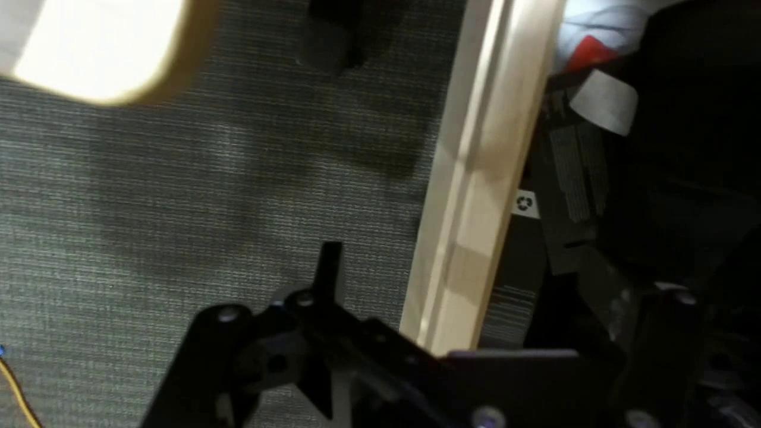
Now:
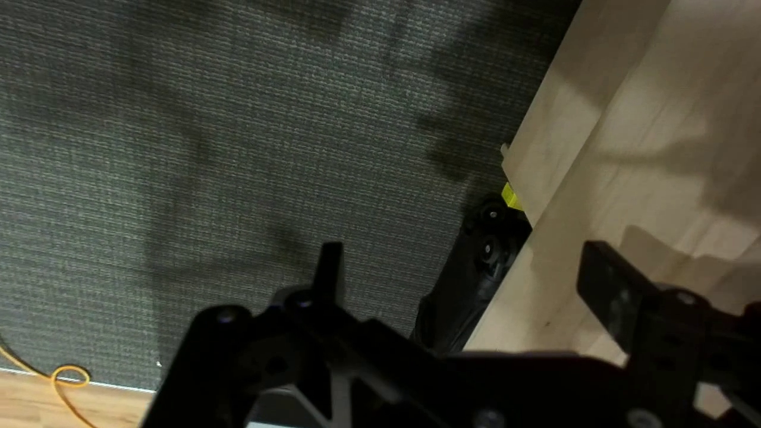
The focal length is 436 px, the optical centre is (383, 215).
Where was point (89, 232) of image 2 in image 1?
hidden
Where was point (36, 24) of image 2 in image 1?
[177, 199]
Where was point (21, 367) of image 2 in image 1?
out of view
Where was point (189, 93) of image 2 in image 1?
[294, 238]
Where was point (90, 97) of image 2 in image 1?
[212, 252]
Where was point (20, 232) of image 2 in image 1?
[134, 383]
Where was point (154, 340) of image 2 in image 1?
out of view
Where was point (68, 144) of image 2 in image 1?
[188, 294]
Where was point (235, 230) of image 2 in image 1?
hidden
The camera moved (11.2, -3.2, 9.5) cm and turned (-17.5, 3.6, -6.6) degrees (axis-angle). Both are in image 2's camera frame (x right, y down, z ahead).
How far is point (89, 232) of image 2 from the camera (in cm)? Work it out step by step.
Match in image 1: hidden, so can't triangulate
Estimated depth ≈ 93.0 cm
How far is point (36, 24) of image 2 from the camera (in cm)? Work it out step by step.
Match in image 1: (177, 199)
Lens distortion: small
Without the rotation = (177, 199) rotated by (17.5, -3.6, 6.6) degrees = (138, 28)
Parallax in x = 138 − 36 = 102 px
Pixels from centre = 138 − 383 = -245 px
Depth = (focal length × move right − pixels from centre × move ahead) / parallax = (436 × 11.2 − (-245) × 9.5) / 102 = (4883.2 − (-2327.5)) / 102 = 7210.7 / 102 = 70.7 cm
